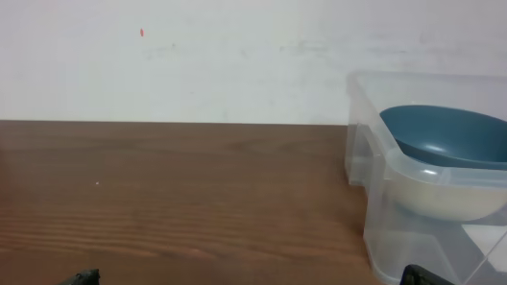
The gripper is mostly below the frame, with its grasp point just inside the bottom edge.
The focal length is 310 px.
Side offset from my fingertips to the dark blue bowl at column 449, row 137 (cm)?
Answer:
right: 28.2 centimetres
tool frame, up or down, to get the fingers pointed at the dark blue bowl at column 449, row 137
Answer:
down
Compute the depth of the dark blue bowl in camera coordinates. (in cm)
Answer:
approximately 42.4 centimetres
